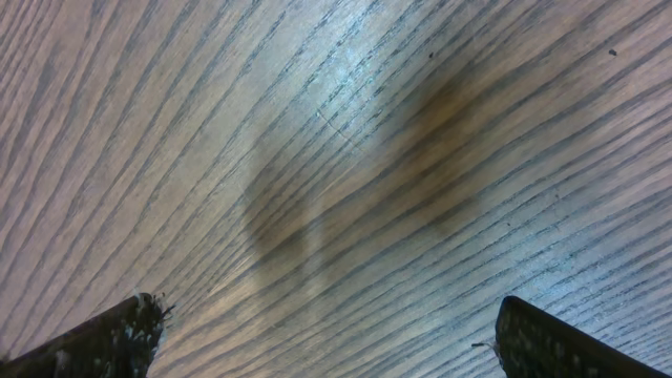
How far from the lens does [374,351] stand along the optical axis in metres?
0.149

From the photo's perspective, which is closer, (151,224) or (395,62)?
(395,62)

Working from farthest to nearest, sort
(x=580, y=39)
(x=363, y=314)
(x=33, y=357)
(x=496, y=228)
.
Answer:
(x=363, y=314)
(x=496, y=228)
(x=580, y=39)
(x=33, y=357)

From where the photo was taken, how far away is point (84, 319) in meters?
0.183

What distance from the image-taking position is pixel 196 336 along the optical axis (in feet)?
0.555

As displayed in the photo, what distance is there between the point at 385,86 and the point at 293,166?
4.5 centimetres

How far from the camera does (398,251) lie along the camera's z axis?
0.133 meters

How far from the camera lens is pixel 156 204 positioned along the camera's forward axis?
151 mm

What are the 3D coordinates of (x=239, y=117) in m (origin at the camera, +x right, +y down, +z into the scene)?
(-0.036, -0.027, 0.131)

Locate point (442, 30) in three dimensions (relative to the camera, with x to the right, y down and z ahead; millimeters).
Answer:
(35, -50, 108)

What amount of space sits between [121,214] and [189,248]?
0.119ft

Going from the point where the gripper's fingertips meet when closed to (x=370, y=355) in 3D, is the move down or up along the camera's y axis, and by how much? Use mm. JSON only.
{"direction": "down", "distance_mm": 40}

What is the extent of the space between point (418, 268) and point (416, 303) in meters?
0.016

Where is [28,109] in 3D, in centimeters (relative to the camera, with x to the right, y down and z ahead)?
(-13.6, -3.5, 15.1)

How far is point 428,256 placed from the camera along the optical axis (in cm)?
13.1

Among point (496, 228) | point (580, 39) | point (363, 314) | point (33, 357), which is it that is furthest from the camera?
point (363, 314)

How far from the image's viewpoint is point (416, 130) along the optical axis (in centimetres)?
11.9

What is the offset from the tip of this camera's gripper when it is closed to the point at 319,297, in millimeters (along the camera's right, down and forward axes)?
(-5, 13, 52)

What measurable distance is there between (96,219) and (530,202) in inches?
7.37

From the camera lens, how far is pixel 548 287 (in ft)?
0.409

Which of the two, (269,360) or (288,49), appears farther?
(269,360)

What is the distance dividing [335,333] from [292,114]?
3.79 inches

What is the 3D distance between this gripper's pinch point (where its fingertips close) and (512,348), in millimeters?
48

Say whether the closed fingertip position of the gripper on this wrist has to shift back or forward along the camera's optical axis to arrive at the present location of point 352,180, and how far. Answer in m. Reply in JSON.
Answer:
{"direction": "forward", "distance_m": 0.034}

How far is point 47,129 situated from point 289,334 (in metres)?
0.143

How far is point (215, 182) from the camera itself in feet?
0.464

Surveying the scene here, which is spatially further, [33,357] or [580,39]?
[580,39]
